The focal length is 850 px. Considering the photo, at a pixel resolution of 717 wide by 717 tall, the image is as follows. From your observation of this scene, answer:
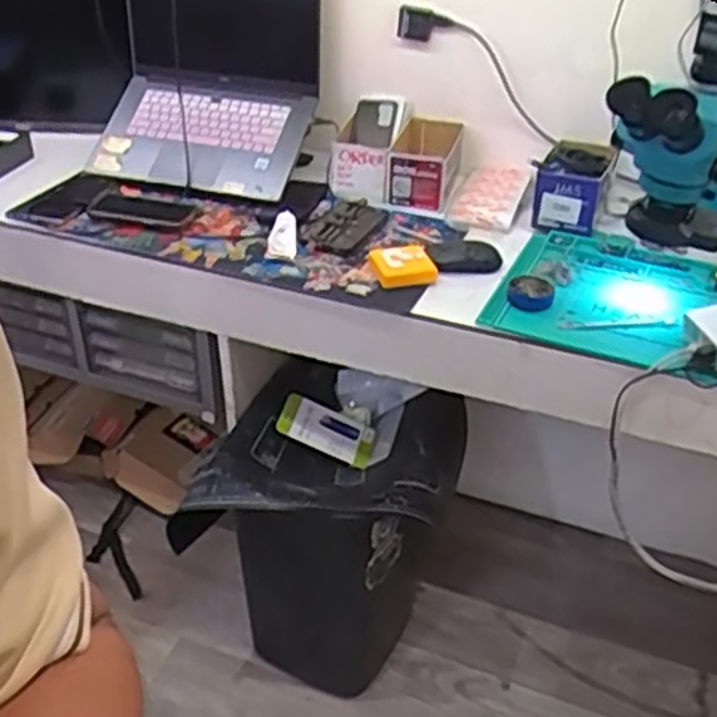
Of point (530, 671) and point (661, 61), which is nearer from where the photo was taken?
point (661, 61)

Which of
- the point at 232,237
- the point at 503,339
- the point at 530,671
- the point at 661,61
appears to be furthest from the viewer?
the point at 530,671

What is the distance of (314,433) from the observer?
1316 millimetres

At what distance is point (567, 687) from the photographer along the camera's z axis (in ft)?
4.940

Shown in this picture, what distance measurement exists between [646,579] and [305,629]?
2.190 feet

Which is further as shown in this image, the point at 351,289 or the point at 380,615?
the point at 380,615

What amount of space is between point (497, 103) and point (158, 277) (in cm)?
53.5

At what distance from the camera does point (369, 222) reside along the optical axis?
118.3 centimetres

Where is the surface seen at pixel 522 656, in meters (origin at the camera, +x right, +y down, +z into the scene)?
(0.301, 0.546, 1.563)

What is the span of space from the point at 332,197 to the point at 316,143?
10.5 centimetres

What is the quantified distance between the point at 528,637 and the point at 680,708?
0.276 metres

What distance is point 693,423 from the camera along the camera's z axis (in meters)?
0.996

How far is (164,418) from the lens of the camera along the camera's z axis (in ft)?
5.907

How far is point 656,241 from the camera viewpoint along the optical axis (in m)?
0.991

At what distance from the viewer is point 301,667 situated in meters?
1.503

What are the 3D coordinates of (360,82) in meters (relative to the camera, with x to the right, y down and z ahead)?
(0.003, -0.421, 1.293)

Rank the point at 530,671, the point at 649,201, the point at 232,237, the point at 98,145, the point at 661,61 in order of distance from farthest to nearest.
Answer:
the point at 530,671 > the point at 98,145 > the point at 232,237 > the point at 649,201 > the point at 661,61

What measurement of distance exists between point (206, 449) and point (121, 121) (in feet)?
2.382

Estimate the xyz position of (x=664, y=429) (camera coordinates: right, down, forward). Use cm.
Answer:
(36.7, 8.5, 102.5)

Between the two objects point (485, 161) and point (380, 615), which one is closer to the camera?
point (485, 161)

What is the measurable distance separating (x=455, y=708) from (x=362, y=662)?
0.184 m

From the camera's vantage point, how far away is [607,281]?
3.627 feet

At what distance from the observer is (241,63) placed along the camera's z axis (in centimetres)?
127.0
